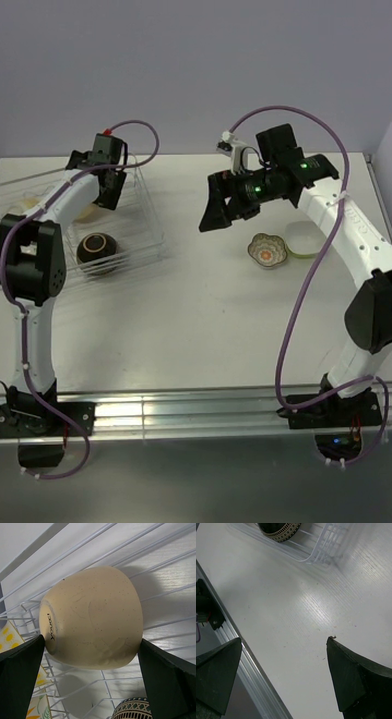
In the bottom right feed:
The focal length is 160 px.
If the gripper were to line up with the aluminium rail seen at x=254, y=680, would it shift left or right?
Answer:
left
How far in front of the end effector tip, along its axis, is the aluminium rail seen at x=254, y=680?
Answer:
around 98 mm
